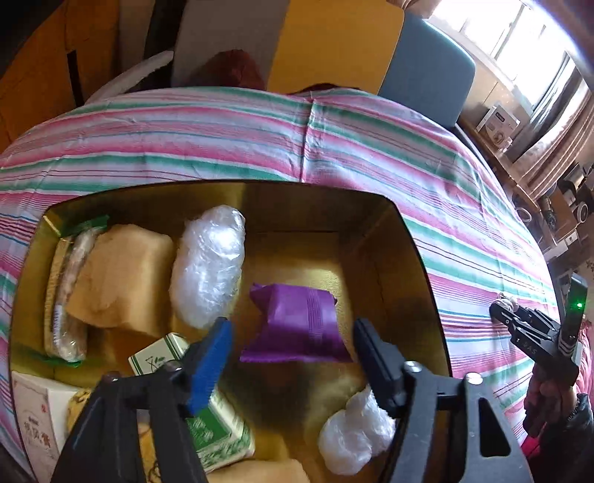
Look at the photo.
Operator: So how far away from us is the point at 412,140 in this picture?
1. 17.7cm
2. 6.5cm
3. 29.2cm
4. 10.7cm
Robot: 3. 29.2cm
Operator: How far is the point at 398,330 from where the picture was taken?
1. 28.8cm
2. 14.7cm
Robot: 2. 14.7cm
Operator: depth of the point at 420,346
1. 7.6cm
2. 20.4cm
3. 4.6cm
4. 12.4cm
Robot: 4. 12.4cm
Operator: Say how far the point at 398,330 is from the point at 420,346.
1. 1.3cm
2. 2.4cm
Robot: 2. 2.4cm
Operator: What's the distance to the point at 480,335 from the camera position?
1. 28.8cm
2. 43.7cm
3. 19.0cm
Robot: 3. 19.0cm
